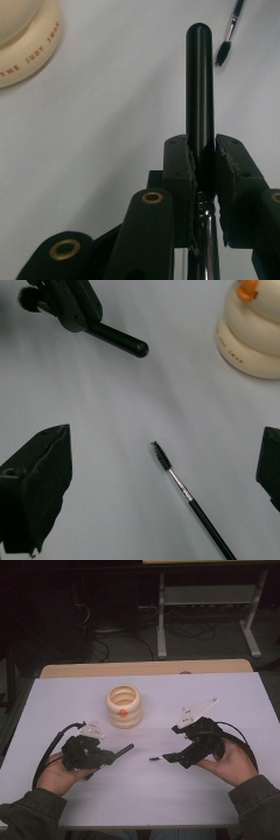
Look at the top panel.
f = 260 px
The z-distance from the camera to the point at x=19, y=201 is 16.9 cm.
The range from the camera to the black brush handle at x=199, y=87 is 9.1 cm.
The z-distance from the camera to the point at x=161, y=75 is 19.5 cm.
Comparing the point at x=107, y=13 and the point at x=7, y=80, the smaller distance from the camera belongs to the point at x=7, y=80.
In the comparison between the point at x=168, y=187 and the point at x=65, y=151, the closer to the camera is the point at x=168, y=187.
